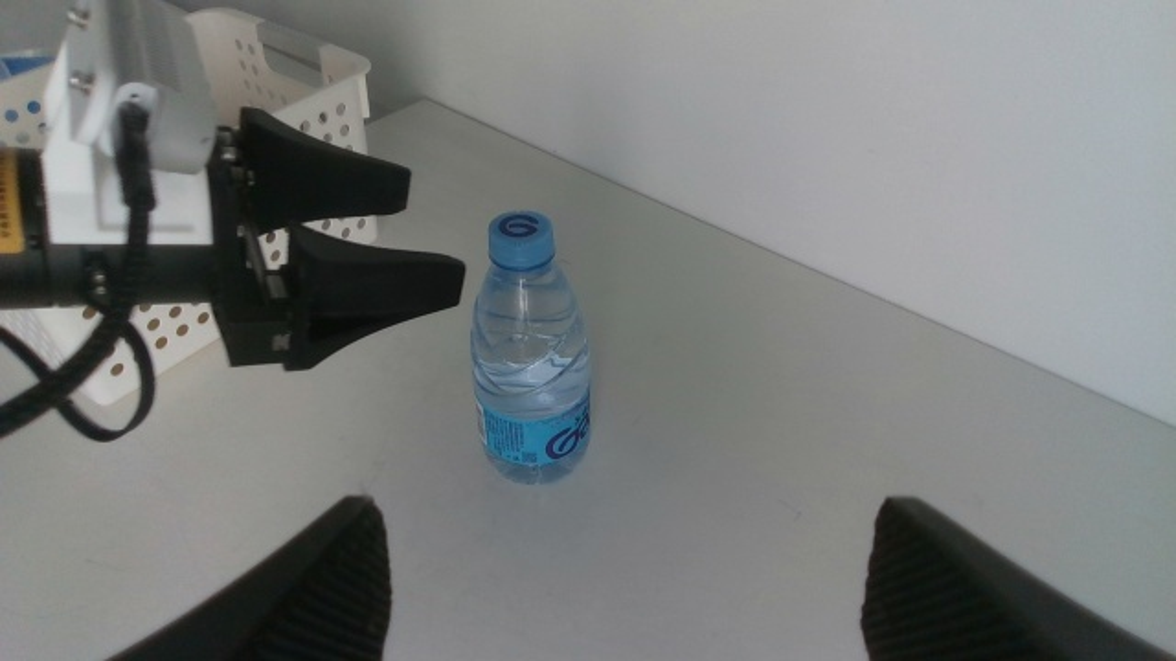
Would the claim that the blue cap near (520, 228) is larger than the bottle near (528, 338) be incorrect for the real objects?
yes
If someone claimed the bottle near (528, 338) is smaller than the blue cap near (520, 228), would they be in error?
yes
